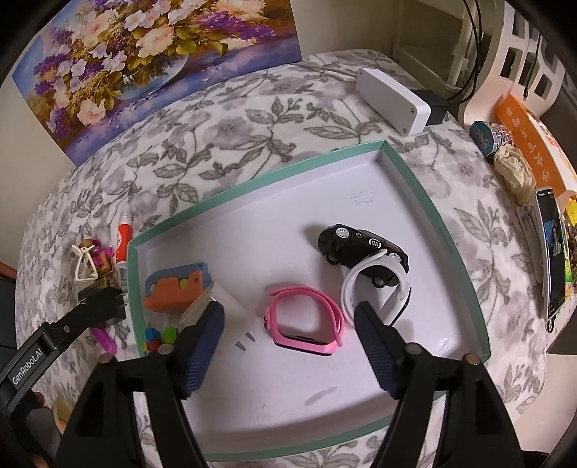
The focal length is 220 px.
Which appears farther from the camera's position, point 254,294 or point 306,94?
point 306,94

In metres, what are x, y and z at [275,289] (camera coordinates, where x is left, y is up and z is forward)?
(0.010, -0.036, 0.186)

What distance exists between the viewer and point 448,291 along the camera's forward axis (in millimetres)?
160

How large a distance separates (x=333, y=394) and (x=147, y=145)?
16.60 inches

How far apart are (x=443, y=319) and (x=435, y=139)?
0.223 metres

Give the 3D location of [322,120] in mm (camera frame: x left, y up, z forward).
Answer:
(-45, 161, 245)

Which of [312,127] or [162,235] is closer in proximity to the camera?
[162,235]

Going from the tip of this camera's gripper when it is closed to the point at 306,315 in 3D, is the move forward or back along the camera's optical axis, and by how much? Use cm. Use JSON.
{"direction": "forward", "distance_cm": 4.5}

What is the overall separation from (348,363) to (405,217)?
141 mm

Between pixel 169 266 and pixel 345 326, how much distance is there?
180 mm

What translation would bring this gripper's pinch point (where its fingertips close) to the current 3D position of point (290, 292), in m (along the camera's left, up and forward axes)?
(-0.001, 0.001, 0.042)

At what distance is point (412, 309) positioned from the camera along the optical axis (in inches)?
6.38

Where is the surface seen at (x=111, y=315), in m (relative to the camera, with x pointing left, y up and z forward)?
(0.193, -0.075, 0.178)

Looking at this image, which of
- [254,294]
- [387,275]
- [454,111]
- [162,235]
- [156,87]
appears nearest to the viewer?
[387,275]

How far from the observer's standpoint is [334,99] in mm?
253

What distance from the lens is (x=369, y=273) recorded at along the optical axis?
0.170 m

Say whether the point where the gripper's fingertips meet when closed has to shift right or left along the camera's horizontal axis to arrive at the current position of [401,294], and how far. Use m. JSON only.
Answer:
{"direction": "right", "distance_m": 0.071}

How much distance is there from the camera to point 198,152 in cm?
25.6

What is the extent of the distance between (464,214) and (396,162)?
0.318ft

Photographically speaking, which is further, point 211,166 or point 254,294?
point 211,166

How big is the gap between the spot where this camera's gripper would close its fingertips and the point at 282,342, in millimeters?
40

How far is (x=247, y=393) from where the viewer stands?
0.159 meters

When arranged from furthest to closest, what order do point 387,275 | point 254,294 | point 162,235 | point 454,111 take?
point 454,111, point 162,235, point 254,294, point 387,275

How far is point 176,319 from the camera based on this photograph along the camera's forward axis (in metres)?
0.189

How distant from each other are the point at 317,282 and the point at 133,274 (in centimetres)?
18.5

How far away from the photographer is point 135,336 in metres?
0.160

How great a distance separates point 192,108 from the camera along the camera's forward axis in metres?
0.300
